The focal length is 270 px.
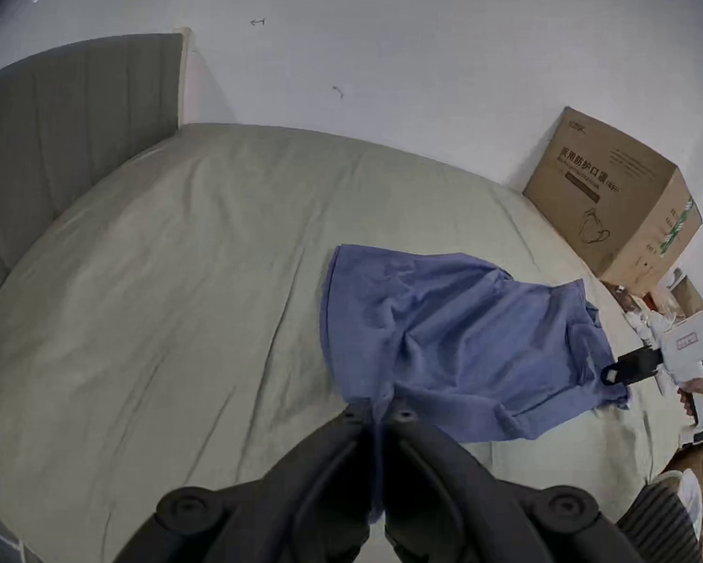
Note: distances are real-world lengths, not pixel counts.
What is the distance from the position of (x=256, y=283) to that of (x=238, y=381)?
5.09 inches

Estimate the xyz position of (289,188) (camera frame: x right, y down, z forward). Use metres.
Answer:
(-0.126, -0.185, 0.511)

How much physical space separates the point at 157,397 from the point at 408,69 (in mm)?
1074

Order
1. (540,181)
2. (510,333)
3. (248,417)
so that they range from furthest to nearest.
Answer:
1. (540,181)
2. (510,333)
3. (248,417)

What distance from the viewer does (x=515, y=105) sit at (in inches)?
31.00

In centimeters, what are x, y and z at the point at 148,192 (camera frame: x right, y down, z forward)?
(-40.7, -17.8, 42.0)

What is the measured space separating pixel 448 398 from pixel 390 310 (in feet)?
0.41

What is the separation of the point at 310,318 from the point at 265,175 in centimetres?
38.8

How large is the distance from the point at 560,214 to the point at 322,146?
3.084 ft

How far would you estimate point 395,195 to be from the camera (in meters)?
0.59

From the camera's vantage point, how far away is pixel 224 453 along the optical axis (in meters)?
0.18

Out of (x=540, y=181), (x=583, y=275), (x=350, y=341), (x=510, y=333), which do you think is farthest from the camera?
(x=540, y=181)

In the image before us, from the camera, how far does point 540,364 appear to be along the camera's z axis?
30.0cm

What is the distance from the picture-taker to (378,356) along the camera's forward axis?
27.3 cm

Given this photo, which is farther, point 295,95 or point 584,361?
point 295,95

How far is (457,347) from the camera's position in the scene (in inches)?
11.46

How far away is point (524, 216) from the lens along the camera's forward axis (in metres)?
0.79

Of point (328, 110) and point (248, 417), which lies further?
point (328, 110)

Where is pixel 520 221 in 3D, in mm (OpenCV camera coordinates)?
(538, -200, 733)

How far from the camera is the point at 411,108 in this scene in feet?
2.75

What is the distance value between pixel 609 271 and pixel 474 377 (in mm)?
805

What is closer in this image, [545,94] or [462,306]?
[462,306]

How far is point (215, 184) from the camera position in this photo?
473 mm
